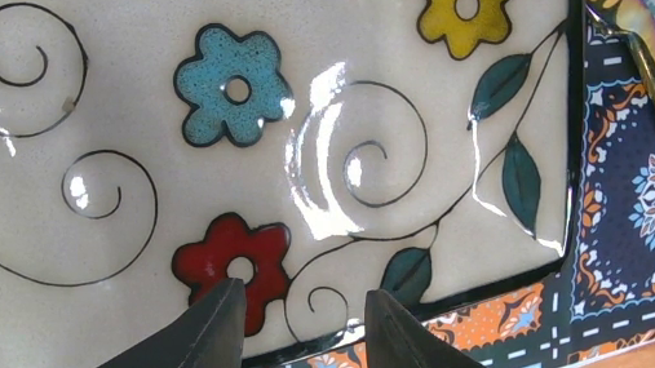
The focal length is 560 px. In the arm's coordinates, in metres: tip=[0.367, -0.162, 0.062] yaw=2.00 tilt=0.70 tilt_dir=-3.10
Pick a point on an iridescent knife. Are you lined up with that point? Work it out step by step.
Iridescent knife: pixel (619, 14)
Spot straight below the gripper: (270, 258)
Gap right in the picture ~ 0.134 m
Gap up in the picture ~ 0.084 m
Picture right, in the arm's axes = (cos(yaw), sin(yaw)) = (cos(2.00), sin(2.00)) = (-0.416, 0.909)
Picture up, in the arm's axes = (-sin(yaw), cos(yaw)) = (-0.909, -0.416)
Move = gap right * picture right + gap up * picture up = 0.134 * (-0.416, 0.909) + 0.084 * (-0.909, -0.416) = (-0.132, 0.087) m
Target = tip + move = (0.367, -0.162) + (-0.132, 0.087) = (0.235, -0.075) m
Length of the move = sqrt((-0.132)**2 + 0.087**2) = 0.158 m
Lined up (within 0.02 m)? 0.158 >= 0.02, so no
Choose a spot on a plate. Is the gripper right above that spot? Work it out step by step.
Plate: pixel (190, 101)
Spot straight below the gripper: (270, 258)
Gap right in the picture ~ -0.024 m
Gap up in the picture ~ 0.049 m
Picture right, in the arm's axes = (cos(yaw), sin(yaw)) = (cos(2.00), sin(2.00)) = (-0.416, 0.909)
Picture up, in the arm's axes = (-sin(yaw), cos(yaw)) = (-0.909, -0.416)
Move = gap right * picture right + gap up * picture up = -0.024 * (-0.416, 0.909) + 0.049 * (-0.909, -0.416) = (-0.035, -0.042) m
Target = tip + move = (0.367, -0.162) + (-0.035, -0.042) = (0.332, -0.204) m
Length of the move = sqrt((-0.035)**2 + (-0.042)**2) = 0.055 m
Lined up (within 0.02 m)? 0.055 >= 0.02, so no
